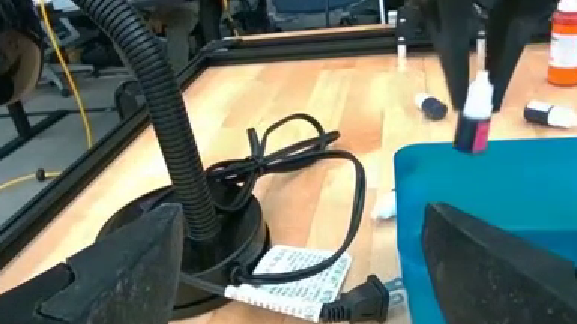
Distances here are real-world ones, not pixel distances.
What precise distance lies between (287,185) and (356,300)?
176 millimetres

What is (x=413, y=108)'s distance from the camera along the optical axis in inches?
21.42

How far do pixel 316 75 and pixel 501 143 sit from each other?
1.264 feet

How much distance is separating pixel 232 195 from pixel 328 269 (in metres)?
0.09

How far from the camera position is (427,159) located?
332mm

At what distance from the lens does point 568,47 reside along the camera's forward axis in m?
0.53

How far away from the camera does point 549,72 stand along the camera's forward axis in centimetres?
55.4

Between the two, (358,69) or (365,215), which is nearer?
(365,215)

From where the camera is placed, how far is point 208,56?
2.628ft

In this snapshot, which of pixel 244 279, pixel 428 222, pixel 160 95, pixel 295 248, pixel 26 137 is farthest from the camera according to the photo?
pixel 26 137

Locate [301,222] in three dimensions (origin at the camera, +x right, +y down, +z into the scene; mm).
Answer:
(10, 48, 388)

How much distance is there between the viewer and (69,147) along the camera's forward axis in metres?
2.86

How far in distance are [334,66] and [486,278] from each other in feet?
2.10

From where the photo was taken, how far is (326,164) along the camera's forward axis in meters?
0.47

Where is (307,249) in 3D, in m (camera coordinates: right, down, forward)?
(0.013, 0.064, 0.359)

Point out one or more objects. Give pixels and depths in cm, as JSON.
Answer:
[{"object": "tiny food coloring bottle", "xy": [478, 102], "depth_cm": 26.9}]

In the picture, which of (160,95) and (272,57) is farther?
(272,57)

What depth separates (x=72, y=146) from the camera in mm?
2872
